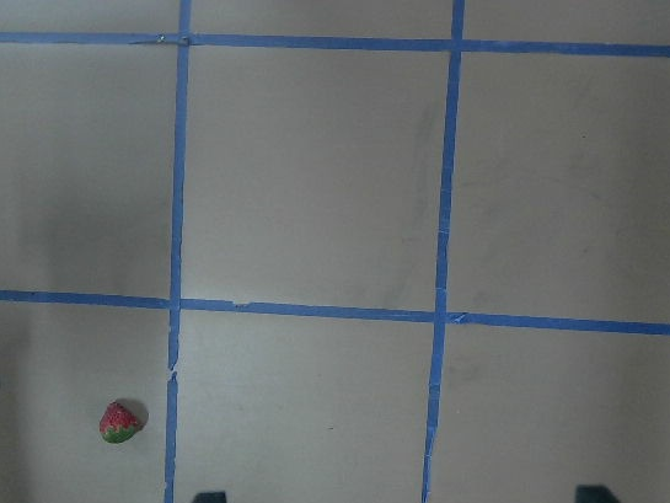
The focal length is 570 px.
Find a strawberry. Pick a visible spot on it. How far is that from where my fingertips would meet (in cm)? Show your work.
Where the fingertips would meet: at (398, 502), depth ~ 16.0 cm
Strawberry: at (119, 424), depth ~ 51.8 cm
Forward = object depth - fingertip depth = 51.8 - 16.0 = 35.8 cm
Right of the fingertips ~ -22.5 cm
Down from the fingertips ~ 5.8 cm
Straight-line distance = sqrt(forward**2 + right**2 + down**2) = sqrt(35.8**2 + (-22.5)**2 + 5.8**2) = 42.7 cm
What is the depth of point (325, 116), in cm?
50.9
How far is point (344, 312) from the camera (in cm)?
52.2
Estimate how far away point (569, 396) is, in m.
0.515
